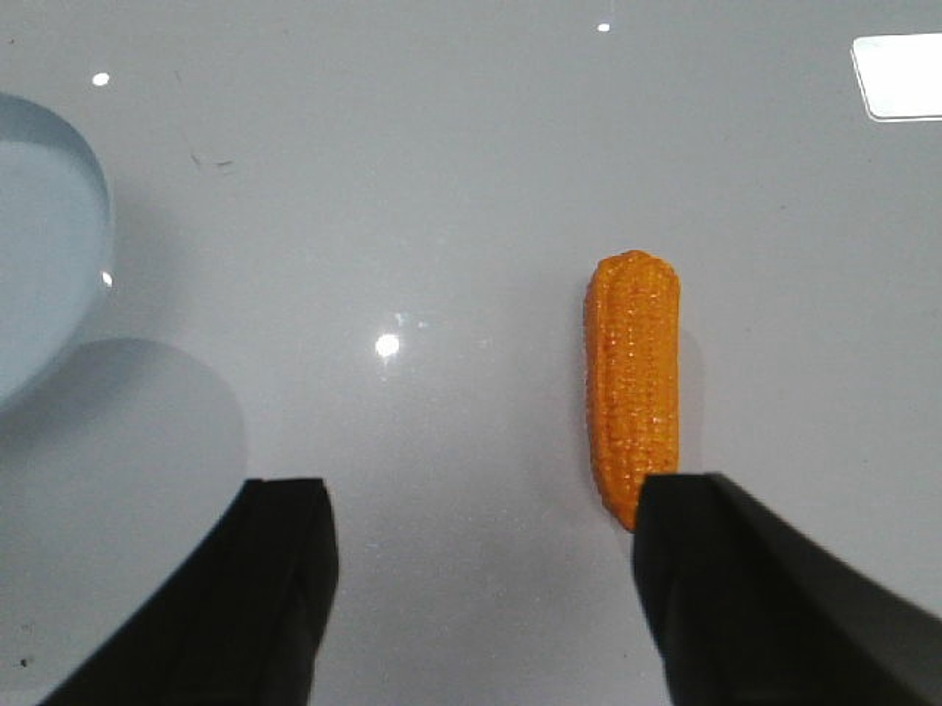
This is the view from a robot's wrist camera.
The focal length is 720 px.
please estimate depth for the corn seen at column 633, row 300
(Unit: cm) 34.2 cm
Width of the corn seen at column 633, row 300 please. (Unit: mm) 40 mm
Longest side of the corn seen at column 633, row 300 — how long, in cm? 13.3 cm
